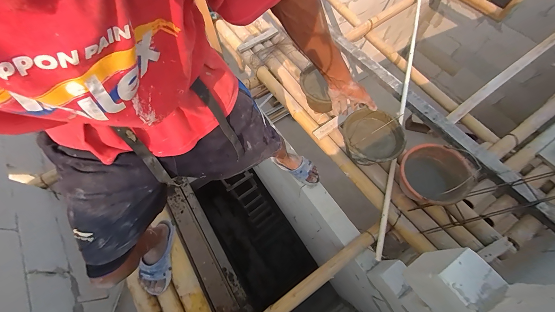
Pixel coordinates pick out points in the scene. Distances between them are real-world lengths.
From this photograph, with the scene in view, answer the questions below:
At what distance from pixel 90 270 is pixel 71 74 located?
19.73 inches

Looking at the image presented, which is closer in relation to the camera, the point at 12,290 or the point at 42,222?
the point at 12,290

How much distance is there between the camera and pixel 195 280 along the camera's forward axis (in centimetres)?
92.4

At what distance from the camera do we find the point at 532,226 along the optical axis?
96.1cm

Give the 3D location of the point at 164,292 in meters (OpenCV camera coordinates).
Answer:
(-0.427, 0.517, 0.890)

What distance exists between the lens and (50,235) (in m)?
1.04

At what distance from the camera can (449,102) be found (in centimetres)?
127.8

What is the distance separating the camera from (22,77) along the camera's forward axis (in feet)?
0.56

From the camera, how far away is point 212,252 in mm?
2353

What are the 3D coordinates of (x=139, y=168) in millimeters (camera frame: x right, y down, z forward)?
(-281, 26, 478)

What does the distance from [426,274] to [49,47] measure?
2.306 feet

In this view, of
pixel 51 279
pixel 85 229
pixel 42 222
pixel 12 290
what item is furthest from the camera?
pixel 42 222

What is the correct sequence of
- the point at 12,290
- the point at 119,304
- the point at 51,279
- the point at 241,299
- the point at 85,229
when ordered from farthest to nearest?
the point at 241,299
the point at 119,304
the point at 51,279
the point at 12,290
the point at 85,229

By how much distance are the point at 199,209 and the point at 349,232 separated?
1919 mm

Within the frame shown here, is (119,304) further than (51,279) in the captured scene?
Yes

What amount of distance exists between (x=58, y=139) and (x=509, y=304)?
0.84 meters

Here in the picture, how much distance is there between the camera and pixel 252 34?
1.49 m

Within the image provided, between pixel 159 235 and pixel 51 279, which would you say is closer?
pixel 159 235

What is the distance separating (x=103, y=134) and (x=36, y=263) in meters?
0.92

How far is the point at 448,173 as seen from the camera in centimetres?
88.7

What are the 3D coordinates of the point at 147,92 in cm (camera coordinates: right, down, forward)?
(-15.8, -7.7, 28.6)

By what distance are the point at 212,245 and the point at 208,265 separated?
17.7 centimetres

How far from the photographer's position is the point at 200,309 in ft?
2.84
